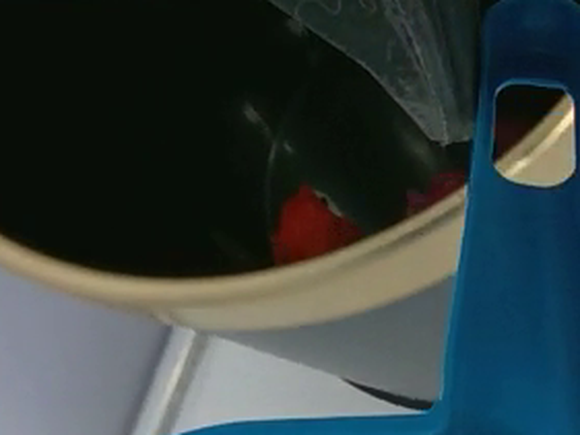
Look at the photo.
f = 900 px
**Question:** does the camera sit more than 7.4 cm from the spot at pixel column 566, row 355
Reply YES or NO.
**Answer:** YES

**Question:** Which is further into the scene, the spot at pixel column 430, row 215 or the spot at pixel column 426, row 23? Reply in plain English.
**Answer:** That's the spot at pixel column 430, row 215.

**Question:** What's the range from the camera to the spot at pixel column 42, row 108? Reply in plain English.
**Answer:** The camera is 32.2 cm from the spot at pixel column 42, row 108.

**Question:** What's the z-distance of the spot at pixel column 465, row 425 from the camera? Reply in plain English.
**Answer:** I'd say 10.2 cm.

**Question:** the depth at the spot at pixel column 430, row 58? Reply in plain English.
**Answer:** It's 9.9 cm away.

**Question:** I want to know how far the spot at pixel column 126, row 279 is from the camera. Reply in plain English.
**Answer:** About 20.8 cm from the camera.

